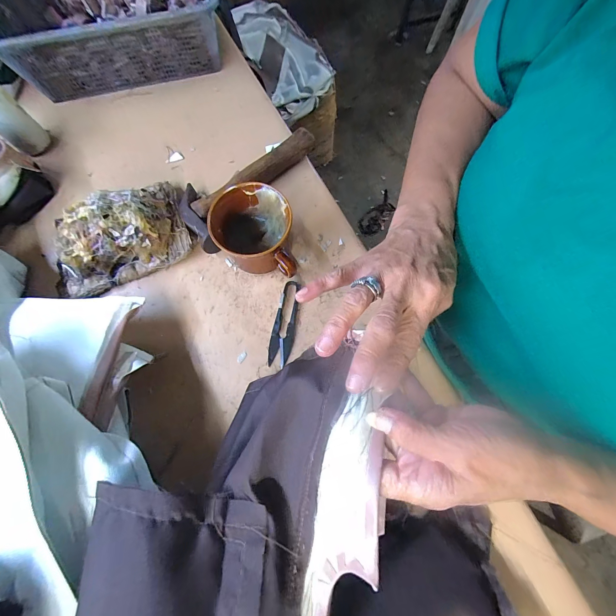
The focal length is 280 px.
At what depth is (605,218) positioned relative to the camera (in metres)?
0.151

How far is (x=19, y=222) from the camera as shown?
14.68 inches

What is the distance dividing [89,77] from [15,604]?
0.588m

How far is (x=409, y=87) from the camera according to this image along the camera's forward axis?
1444 mm

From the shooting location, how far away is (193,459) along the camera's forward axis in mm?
290

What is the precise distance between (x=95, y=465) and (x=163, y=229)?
248 mm

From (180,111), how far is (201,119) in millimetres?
35

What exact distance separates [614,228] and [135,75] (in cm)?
58.8

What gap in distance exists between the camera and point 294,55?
967mm

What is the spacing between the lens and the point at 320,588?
7.66 inches

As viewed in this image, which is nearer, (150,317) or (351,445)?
(351,445)

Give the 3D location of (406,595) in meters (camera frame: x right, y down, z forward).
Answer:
(0.080, 0.235, 0.233)

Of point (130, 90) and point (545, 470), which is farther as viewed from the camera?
point (130, 90)

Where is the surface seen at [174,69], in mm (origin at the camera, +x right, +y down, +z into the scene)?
(-202, -360, 430)

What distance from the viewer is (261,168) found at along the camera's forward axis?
0.362 meters

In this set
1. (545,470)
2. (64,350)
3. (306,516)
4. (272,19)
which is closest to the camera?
(545,470)

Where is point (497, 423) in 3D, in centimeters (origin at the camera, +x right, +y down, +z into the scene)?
(11.0, 6.7, 16.5)

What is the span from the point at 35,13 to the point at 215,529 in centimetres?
76.1

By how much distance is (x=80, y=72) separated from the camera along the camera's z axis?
0.404 metres

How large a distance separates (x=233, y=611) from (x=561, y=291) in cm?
27.6

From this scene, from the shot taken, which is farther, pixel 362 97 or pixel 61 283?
pixel 362 97

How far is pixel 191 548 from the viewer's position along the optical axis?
18.3 cm

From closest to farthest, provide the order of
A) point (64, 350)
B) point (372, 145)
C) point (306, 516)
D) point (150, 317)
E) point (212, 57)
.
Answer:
point (306, 516) → point (64, 350) → point (150, 317) → point (212, 57) → point (372, 145)
